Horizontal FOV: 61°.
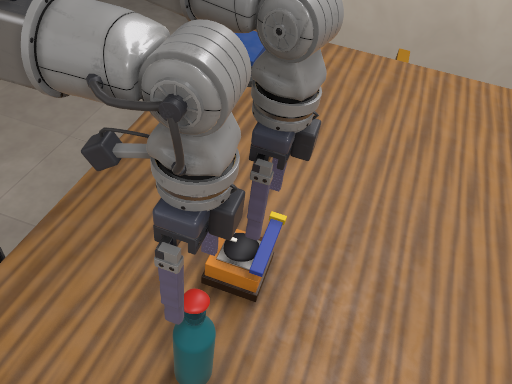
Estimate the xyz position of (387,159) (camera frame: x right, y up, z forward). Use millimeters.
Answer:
(379, 94, 1253)

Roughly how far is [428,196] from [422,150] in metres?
0.201

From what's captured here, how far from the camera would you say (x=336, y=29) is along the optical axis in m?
0.382

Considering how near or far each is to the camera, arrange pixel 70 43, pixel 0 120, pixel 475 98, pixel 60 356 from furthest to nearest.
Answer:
pixel 0 120, pixel 475 98, pixel 60 356, pixel 70 43

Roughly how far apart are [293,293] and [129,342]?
33.3 centimetres

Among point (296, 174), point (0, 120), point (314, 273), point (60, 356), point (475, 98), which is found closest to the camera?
point (60, 356)

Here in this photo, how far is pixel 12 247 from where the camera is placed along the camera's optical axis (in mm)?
1853

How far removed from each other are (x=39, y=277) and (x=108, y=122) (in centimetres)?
180.7

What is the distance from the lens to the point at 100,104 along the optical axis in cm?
263.6

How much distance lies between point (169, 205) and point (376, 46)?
2870 mm

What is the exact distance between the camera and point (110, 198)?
40.55 inches

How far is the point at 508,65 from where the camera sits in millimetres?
2715

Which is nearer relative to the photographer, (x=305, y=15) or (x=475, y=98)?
(x=305, y=15)

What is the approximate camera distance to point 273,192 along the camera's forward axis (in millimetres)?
1105

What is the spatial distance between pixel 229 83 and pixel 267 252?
583 millimetres

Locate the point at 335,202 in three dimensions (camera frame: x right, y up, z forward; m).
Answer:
(0.202, -0.027, 1.105)

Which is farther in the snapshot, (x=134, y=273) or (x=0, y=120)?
(x=0, y=120)

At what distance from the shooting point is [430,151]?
51.32 inches

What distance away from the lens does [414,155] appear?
1.281 m

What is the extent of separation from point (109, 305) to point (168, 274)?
534mm

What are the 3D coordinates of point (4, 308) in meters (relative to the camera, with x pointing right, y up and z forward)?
(-0.468, -0.217, 0.809)

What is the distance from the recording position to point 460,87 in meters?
1.605

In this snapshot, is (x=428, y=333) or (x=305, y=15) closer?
(x=305, y=15)
